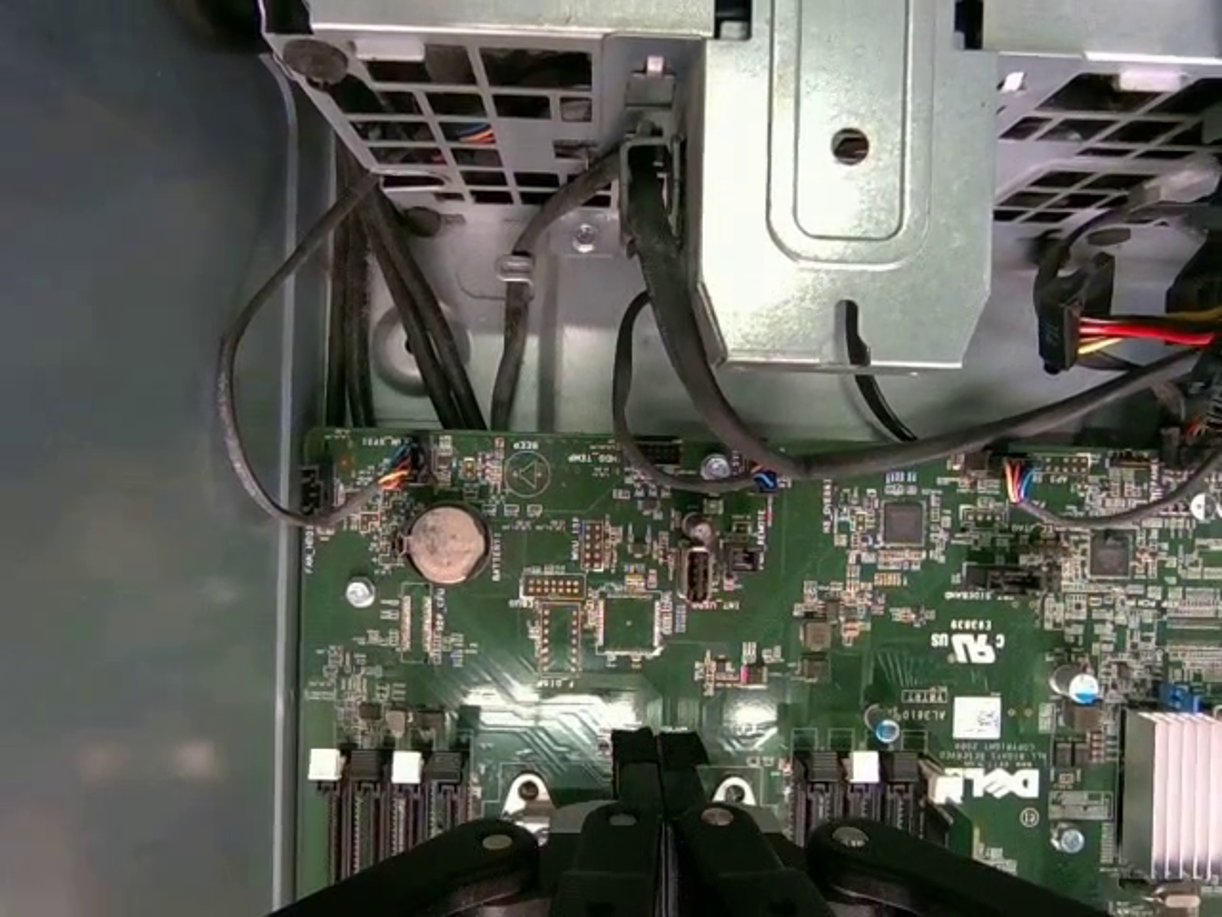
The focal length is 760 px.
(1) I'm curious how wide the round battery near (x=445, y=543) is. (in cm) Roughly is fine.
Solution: ~2 cm
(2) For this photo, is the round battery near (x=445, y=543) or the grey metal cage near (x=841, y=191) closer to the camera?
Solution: The grey metal cage
